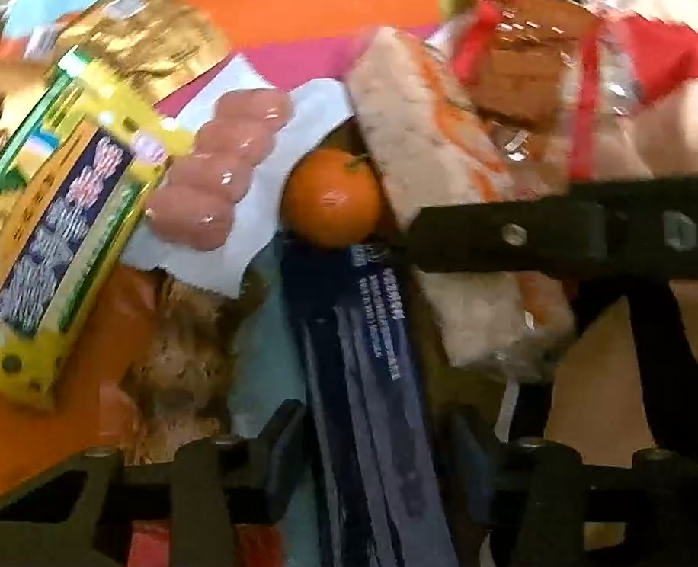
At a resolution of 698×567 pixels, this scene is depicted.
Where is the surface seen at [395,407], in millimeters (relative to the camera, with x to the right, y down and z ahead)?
(13, 35, 157)

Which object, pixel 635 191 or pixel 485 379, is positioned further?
pixel 485 379

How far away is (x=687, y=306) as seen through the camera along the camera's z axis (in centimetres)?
19.1

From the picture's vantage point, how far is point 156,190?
7.03 inches

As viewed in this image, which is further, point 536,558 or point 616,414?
point 616,414

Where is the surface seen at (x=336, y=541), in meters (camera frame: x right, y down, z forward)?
(-0.004, 0.066, 0.137)

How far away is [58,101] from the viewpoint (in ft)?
0.528

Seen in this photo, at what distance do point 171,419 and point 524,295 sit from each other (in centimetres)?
10.0

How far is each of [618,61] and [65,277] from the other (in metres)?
0.248

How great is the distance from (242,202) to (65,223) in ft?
0.186

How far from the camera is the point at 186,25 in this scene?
0.658 ft

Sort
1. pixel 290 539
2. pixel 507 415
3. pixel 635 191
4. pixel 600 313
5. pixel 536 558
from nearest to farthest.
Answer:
pixel 536 558 < pixel 635 191 < pixel 290 539 < pixel 507 415 < pixel 600 313

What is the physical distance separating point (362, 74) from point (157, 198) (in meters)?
0.084

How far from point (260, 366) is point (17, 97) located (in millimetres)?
124

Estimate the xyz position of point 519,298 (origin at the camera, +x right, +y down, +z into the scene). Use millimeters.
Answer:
(44, 4, 144)

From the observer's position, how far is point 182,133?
195 millimetres

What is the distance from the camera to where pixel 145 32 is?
0.194 metres

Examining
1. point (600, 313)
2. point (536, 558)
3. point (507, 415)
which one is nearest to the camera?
point (536, 558)

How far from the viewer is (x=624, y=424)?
171mm

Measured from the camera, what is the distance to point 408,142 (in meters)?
0.179

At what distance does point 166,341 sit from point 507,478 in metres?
0.106

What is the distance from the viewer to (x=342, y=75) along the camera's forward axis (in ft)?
0.723

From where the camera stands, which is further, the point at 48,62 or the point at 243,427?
the point at 48,62
